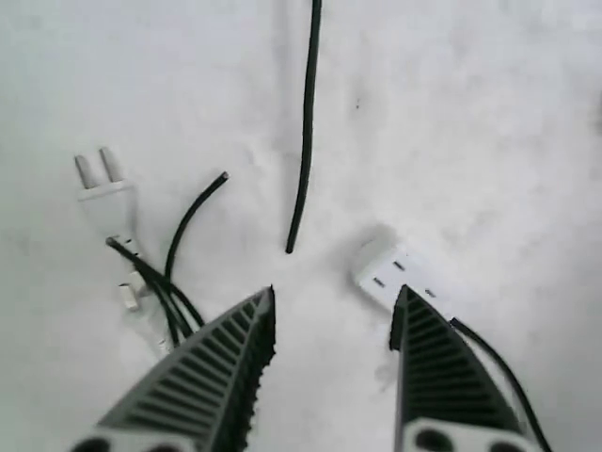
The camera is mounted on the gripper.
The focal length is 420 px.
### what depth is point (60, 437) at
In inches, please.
Looks like 10.3 in.

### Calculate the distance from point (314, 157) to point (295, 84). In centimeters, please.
The distance is about 3.3 cm.

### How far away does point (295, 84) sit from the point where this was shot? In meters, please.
0.183 m from the camera.

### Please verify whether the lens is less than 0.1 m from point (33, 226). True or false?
false

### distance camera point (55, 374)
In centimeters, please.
I'd say 24.5 cm.

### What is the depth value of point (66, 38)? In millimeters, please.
About 181 mm from the camera.

